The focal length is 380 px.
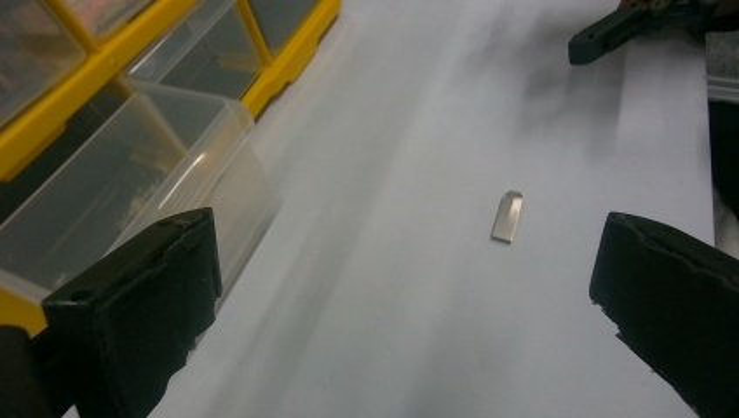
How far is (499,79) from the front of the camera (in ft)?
1.043

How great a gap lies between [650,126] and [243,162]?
27.9 cm

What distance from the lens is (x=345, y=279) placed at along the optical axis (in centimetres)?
23.9

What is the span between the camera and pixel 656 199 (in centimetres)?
23.6

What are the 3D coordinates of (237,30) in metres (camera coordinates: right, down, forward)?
(-0.104, -0.142, 0.298)

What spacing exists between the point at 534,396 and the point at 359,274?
11.5 cm

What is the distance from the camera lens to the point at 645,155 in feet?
0.835

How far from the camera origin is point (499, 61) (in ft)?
1.081

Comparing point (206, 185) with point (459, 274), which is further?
point (459, 274)

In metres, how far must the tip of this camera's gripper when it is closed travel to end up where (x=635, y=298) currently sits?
0.059

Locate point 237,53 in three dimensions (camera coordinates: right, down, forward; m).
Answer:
(-0.106, -0.126, 0.304)

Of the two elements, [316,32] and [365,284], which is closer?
[365,284]

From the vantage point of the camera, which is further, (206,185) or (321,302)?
(321,302)

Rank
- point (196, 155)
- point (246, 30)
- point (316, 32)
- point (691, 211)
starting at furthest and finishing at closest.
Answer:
point (316, 32) → point (246, 30) → point (691, 211) → point (196, 155)

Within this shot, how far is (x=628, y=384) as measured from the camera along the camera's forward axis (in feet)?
0.605

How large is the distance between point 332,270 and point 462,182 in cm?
10.9

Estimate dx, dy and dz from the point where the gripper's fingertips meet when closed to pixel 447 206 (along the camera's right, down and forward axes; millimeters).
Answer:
(43, -10, 144)

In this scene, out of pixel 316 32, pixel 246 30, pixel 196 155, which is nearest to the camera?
pixel 196 155

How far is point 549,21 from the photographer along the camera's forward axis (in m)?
0.349

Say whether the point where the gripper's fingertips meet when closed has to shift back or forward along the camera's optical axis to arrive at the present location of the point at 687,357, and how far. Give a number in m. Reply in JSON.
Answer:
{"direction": "back", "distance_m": 0.046}

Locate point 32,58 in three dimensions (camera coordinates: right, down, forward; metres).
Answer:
(-0.163, -0.073, 0.181)

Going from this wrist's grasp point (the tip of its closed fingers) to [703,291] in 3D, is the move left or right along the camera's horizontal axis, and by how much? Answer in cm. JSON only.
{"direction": "right", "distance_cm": 4.7}

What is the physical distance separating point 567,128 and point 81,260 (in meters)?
0.324

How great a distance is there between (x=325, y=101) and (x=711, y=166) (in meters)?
0.289

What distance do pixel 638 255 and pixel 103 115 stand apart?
0.268m

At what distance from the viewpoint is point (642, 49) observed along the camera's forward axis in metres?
0.310

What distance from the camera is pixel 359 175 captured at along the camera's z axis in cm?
28.4
